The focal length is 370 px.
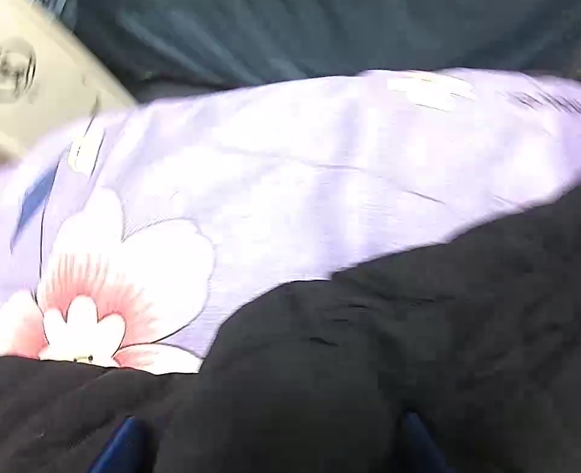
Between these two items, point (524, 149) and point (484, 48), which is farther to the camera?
point (484, 48)

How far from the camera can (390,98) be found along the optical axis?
16.5cm

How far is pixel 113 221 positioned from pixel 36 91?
0.828m

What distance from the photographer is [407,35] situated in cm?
57.8

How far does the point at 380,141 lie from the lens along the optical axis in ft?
0.506

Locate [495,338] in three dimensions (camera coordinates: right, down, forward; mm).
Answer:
(63, 28, 100)

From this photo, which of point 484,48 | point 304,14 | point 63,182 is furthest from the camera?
point 304,14

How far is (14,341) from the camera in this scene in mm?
168

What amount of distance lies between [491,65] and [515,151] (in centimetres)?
53.8

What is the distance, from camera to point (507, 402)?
0.291 ft

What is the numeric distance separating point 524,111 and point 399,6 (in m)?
0.514

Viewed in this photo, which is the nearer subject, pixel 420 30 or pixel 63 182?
pixel 63 182

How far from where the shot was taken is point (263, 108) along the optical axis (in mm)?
182

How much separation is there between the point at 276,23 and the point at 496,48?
0.453 metres

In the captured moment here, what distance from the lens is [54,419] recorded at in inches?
3.77

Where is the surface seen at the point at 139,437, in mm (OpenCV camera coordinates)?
(-44, 56, 90)

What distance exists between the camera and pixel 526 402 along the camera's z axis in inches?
3.44

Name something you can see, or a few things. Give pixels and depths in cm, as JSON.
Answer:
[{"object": "black quilted jacket", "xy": [514, 390], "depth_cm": 9.1}, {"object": "lilac flowered sheet", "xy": [271, 196], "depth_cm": 15.6}]
